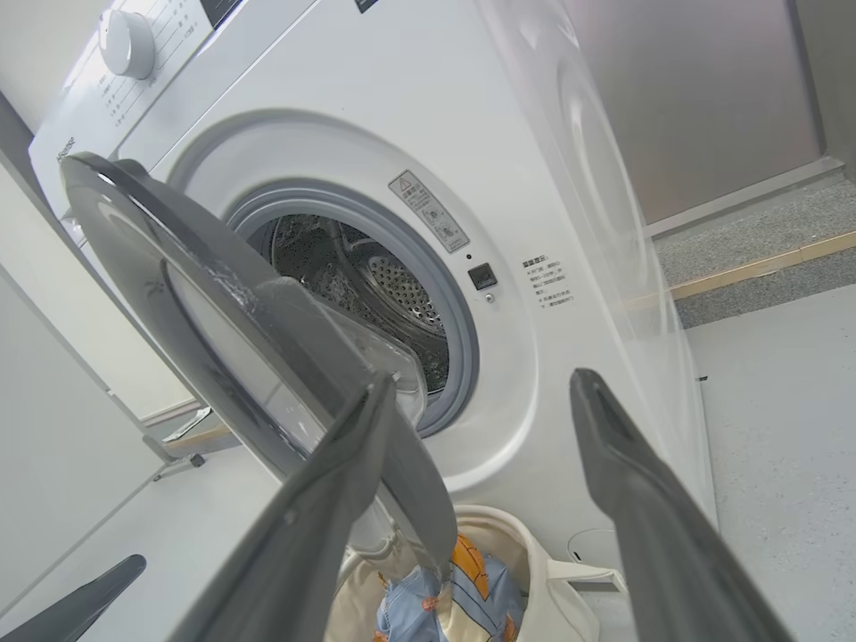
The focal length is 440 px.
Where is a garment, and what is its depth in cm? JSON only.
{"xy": [464, 612], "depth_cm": 44.6}
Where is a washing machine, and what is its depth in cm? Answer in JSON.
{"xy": [381, 130], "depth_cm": 35.5}
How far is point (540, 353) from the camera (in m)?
0.416
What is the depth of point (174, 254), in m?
0.228
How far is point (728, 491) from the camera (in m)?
0.642
